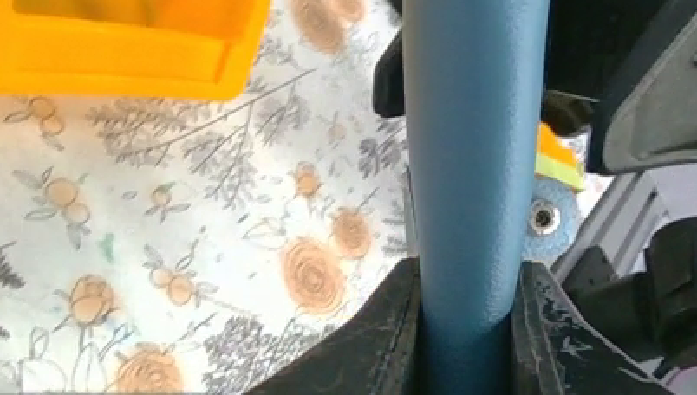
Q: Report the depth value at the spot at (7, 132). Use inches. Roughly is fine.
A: roughly 12 inches
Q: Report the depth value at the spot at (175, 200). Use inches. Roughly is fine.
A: roughly 14 inches
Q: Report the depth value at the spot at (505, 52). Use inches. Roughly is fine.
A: roughly 4 inches
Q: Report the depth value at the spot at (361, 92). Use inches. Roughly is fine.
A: roughly 19 inches
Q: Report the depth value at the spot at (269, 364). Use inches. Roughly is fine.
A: roughly 14 inches
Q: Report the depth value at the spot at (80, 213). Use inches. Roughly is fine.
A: roughly 12 inches
